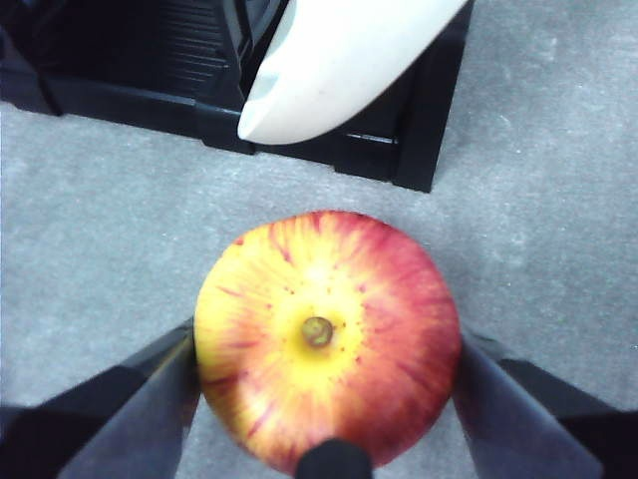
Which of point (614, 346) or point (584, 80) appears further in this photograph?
point (584, 80)

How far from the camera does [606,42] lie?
8.51 inches

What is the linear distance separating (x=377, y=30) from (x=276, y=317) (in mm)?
66

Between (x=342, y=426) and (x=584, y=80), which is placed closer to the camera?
(x=342, y=426)

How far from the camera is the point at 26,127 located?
21.9cm

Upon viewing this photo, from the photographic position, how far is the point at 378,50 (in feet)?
0.326

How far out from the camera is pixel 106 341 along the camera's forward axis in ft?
0.561

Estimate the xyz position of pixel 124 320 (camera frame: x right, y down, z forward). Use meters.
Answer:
(-0.078, 0.032, 0.174)

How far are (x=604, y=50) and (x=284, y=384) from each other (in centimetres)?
21.9

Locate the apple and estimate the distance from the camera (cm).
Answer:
(328, 338), 10.1 cm

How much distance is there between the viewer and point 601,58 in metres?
0.212

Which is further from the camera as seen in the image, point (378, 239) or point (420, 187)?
point (420, 187)

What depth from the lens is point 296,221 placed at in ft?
0.377

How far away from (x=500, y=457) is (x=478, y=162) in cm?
12.6

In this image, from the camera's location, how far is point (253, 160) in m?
0.202

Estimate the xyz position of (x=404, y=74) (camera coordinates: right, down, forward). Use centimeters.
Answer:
(2.6, -5.6, 15.4)

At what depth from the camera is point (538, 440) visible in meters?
0.088
